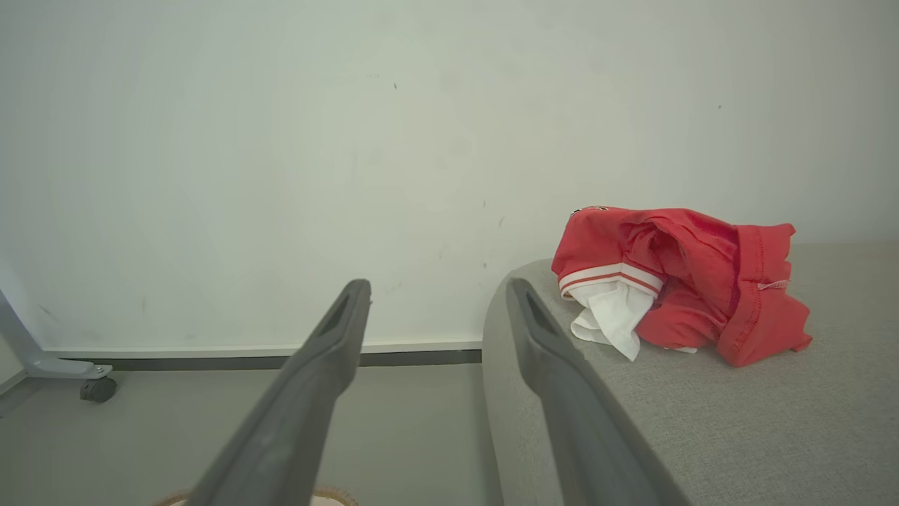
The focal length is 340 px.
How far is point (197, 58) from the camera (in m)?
0.52
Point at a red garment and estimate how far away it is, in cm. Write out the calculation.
Location: (710, 264)
Opposite edges: (674, 347), (694, 211)
Apparent size = √((694 - 674)² + (347 - 211)²) = 137 px
Actual size ≈ 12.0 cm
Distance = focal length · actual size / apparent size = 340 · 12.0 / 137 = 29.8 cm
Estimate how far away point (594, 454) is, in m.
0.06
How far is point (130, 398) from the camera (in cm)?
72.0
